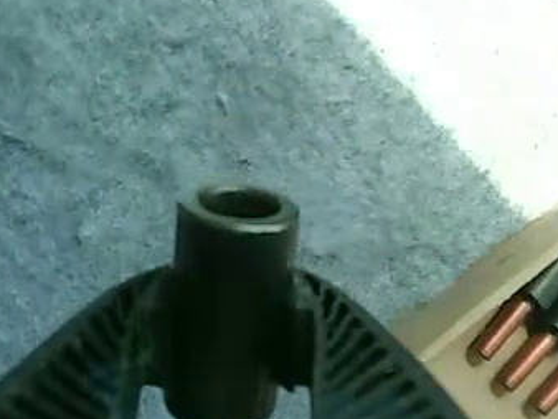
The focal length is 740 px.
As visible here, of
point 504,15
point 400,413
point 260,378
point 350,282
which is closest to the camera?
point 400,413

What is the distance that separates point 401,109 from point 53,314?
0.571 ft

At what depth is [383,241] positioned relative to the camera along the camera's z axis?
32.9 cm

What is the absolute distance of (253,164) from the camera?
323mm

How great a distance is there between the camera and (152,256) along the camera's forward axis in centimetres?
31.3

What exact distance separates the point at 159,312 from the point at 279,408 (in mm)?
218

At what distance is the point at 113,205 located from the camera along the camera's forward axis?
312mm

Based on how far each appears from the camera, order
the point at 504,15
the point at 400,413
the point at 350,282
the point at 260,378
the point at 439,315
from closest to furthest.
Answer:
the point at 400,413
the point at 260,378
the point at 439,315
the point at 350,282
the point at 504,15

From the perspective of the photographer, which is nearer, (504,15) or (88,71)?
(88,71)

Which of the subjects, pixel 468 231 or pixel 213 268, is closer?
pixel 213 268

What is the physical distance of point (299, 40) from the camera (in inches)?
12.98

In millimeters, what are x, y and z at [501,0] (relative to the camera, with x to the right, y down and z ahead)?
(105, -99, 349)

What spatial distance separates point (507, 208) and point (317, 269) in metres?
0.093

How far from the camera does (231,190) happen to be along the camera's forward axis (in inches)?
4.68

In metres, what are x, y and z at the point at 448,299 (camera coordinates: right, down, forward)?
(0.070, 0.037, 0.311)

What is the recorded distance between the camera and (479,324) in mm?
332

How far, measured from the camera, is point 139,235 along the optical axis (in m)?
0.313

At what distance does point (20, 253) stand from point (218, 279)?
0.718 ft

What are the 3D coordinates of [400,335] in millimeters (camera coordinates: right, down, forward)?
(50, 52, 311)

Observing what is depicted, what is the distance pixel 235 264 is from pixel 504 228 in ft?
0.840

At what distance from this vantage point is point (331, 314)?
0.113 meters

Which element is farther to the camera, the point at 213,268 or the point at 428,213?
the point at 428,213

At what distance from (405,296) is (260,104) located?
0.105m
